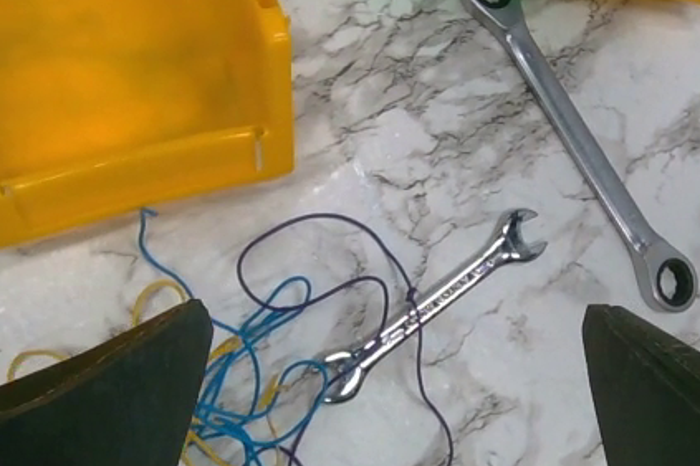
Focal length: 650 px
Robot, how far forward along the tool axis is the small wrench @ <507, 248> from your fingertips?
5.4 in
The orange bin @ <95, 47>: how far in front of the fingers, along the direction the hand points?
6.5 in
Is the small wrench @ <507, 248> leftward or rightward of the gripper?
right
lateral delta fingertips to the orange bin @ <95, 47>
left by 5.5 in
